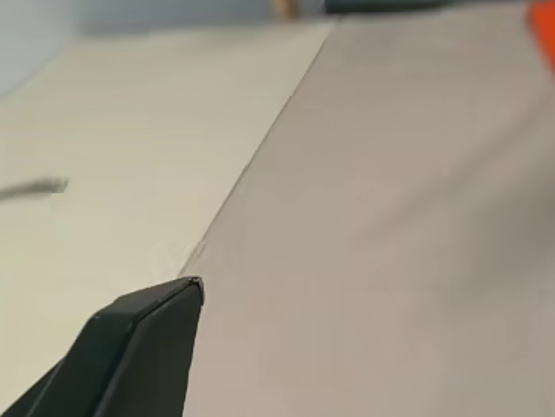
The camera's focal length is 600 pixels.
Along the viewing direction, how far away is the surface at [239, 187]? It's roughly 473mm from the lens.
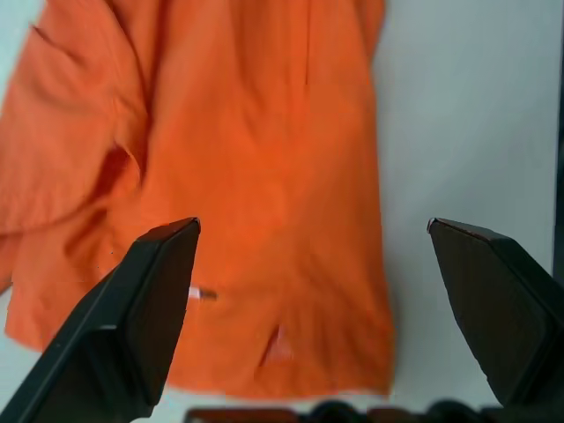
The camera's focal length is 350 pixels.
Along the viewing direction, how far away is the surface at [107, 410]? It's roughly 62mm from the lens.
